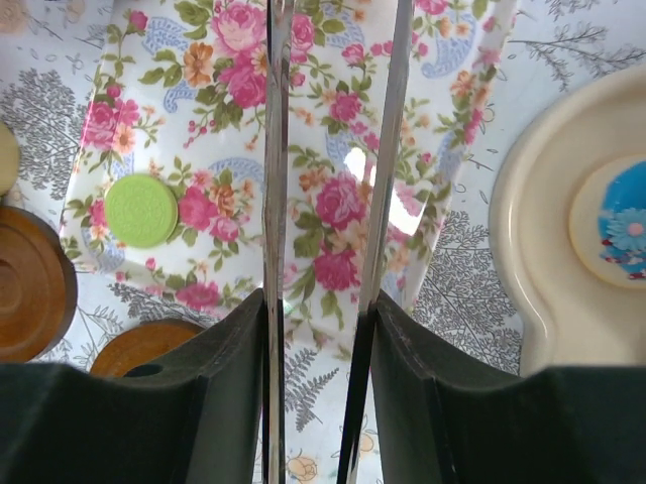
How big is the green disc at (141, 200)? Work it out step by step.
Physical size: about 4.5 cm
Edge pixels: (141, 175), (141, 247)
Apparent size = 247 - 175 = 72 px
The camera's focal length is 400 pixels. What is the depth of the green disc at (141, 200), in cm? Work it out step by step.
Depth = focal length * physical size / apparent size = 400 * 4.5 / 72 = 25.0 cm
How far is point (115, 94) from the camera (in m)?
0.245
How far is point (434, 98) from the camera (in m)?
0.225
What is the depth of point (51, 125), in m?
0.257
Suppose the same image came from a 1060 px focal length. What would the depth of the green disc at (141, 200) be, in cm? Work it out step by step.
Depth = focal length * physical size / apparent size = 1060 * 4.5 / 72 = 66.2 cm
